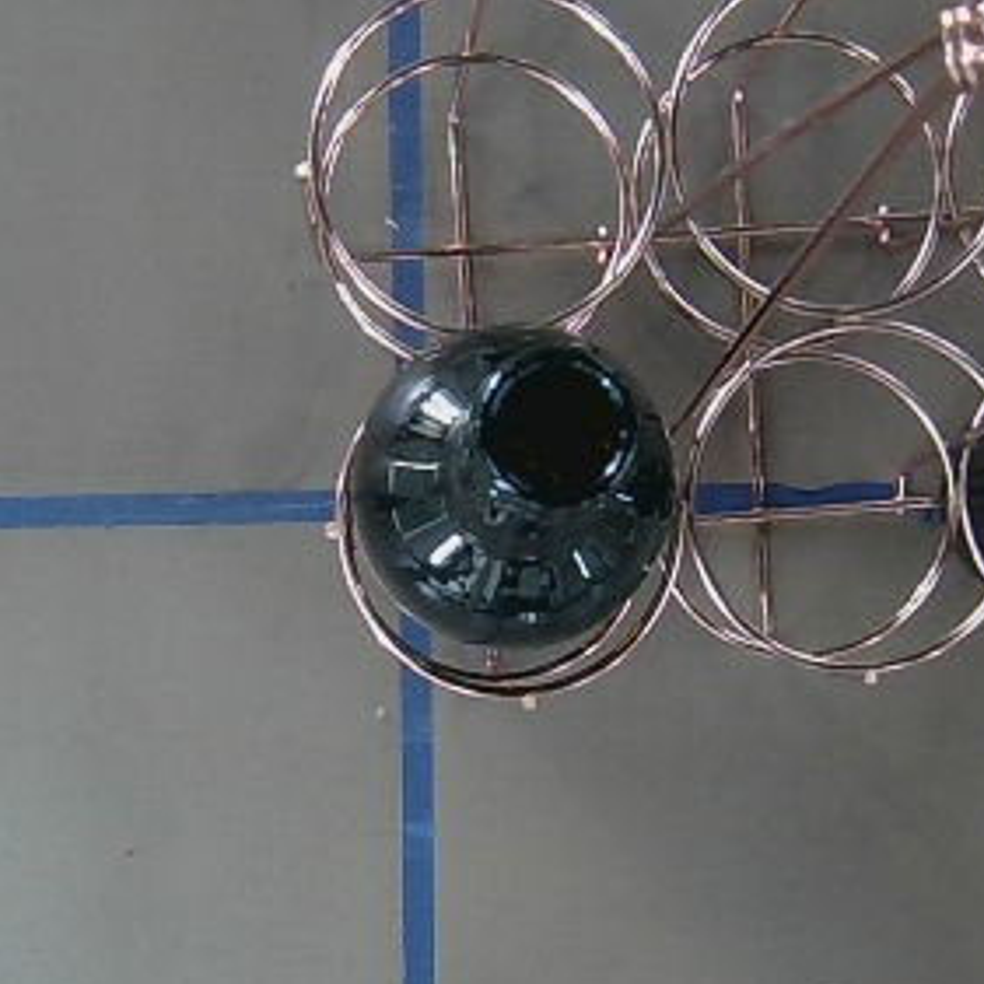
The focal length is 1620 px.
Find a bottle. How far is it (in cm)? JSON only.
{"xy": [509, 460], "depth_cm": 25.8}
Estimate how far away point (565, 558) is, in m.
0.34
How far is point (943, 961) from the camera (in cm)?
53.0
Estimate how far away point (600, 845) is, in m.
0.53
